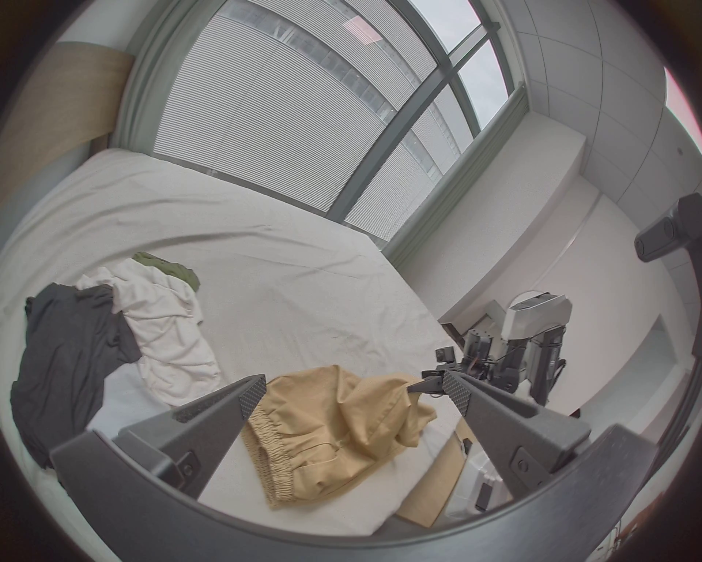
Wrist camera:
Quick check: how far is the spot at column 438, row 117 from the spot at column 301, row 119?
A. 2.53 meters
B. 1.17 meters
B
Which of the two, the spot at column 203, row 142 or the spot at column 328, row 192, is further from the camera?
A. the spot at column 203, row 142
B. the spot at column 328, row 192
B
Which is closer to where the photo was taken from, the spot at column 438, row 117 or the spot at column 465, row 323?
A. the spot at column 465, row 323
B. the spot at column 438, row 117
B
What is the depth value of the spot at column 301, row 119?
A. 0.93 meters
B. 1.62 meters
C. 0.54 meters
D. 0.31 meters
A
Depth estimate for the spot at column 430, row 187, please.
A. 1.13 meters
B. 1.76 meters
B
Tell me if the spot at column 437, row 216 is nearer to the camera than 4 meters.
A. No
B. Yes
B
